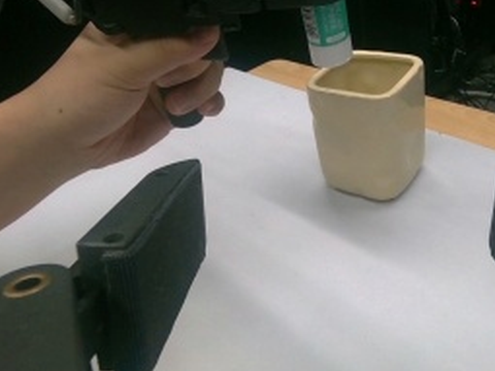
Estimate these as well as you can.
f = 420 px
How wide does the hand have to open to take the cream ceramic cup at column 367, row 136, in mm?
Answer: 93 mm.
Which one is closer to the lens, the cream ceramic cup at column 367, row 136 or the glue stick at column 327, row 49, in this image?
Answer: The glue stick.
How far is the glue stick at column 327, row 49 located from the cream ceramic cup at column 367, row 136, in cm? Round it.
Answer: 11 cm.
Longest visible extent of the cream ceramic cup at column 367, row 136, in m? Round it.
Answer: 0.13 m.
